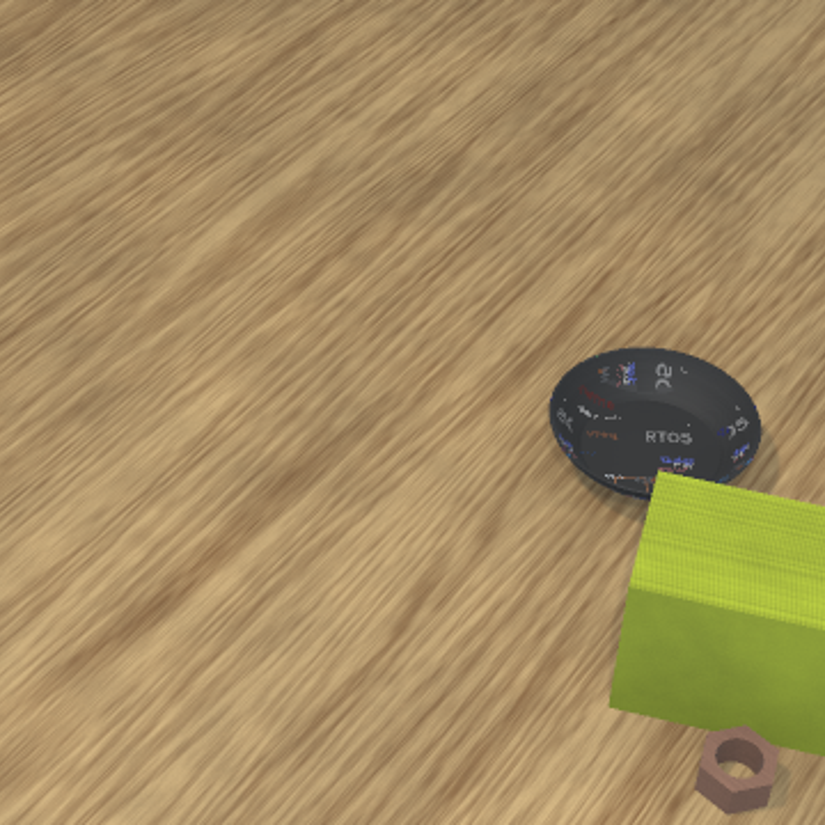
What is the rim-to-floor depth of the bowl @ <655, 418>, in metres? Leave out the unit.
0.017
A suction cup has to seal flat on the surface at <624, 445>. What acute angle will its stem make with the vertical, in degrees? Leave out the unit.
0
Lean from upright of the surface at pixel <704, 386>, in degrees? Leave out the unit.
38
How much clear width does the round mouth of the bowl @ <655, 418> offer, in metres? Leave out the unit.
0.084
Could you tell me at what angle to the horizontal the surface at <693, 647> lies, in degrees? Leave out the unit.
90
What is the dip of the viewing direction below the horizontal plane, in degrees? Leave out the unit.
44
